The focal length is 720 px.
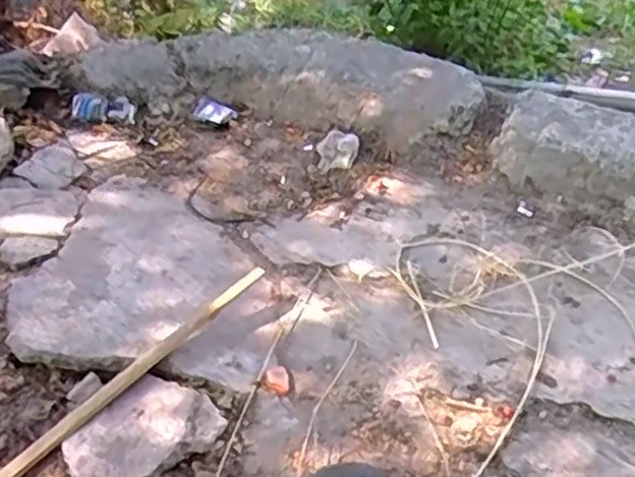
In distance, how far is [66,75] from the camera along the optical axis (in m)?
1.898

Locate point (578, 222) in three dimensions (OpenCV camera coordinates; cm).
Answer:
(53.1, -3.3, 146.3)

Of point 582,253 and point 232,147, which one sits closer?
point 582,253

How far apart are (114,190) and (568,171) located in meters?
0.988

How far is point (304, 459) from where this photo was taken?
1.069m

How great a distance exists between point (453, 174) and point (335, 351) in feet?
1.901

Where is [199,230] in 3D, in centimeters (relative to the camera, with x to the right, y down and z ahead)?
(-24.7, -1.7, 150.7)

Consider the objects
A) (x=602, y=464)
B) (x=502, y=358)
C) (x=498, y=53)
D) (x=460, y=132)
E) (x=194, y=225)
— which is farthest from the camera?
(x=498, y=53)

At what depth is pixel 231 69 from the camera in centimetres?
192.3

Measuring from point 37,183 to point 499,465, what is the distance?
1.116 metres

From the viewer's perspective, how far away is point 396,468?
1053 millimetres

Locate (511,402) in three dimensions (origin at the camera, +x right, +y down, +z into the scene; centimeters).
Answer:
(30.5, 25.8, 113.8)

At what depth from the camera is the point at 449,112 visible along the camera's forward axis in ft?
5.540

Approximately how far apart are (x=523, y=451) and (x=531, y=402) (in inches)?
3.99

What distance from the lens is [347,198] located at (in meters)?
1.566

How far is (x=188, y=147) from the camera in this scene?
177.2cm

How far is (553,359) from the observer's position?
3.915 feet

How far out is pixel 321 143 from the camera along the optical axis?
5.551ft

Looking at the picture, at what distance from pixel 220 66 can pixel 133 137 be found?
31.4 cm

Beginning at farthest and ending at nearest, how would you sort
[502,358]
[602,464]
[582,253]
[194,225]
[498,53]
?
1. [498,53]
2. [194,225]
3. [582,253]
4. [502,358]
5. [602,464]

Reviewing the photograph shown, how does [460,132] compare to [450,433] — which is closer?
[450,433]

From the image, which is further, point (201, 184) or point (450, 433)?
point (201, 184)

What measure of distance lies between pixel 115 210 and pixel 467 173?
2.554ft
